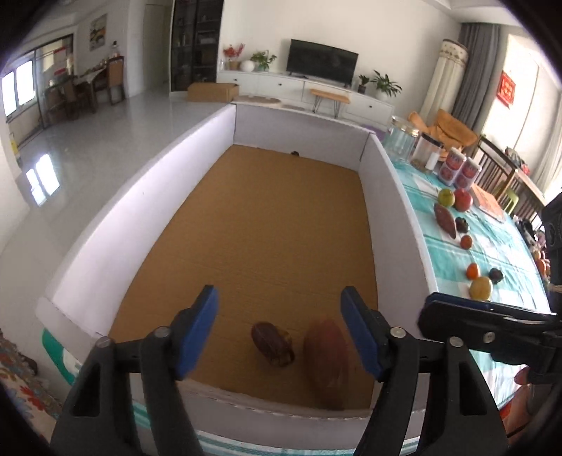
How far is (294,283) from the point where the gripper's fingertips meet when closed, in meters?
0.114

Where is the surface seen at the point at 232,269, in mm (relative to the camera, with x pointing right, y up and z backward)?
(-52, -42, -240)

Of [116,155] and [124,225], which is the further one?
[116,155]

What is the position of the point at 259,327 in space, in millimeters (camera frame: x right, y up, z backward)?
(-17, -86, -182)

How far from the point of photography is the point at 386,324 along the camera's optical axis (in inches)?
3.05

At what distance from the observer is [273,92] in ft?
7.760

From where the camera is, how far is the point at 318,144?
420mm

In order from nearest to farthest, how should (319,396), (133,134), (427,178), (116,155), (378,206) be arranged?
(319,396) < (378,206) < (427,178) < (116,155) < (133,134)

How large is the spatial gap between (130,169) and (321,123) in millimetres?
1532

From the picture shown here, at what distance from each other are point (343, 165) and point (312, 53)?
8.620 ft

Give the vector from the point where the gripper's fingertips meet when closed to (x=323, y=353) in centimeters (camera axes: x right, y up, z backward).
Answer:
(4.4, -8.2, -5.2)

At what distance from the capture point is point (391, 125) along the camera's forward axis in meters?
0.487

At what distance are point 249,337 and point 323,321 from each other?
0.255 ft

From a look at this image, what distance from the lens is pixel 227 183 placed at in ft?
1.125

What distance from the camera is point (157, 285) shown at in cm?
20.8

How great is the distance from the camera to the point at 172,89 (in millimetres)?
2442

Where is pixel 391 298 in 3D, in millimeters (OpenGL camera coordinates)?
(121, -71, -202)

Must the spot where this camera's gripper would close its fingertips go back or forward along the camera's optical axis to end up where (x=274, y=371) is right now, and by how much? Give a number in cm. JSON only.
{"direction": "forward", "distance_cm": 4.1}

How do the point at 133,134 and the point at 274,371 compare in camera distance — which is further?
the point at 133,134

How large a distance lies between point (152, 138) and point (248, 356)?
209.8 centimetres

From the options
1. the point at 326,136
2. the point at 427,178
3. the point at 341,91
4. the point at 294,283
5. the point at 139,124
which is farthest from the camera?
the point at 341,91

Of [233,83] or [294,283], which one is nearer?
[294,283]

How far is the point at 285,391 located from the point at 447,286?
0.983ft

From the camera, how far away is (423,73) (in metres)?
1.785

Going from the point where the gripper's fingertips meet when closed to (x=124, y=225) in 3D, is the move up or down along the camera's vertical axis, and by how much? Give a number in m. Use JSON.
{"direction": "up", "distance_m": 0.042}

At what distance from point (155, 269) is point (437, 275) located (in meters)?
0.410

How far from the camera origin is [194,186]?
1.059ft
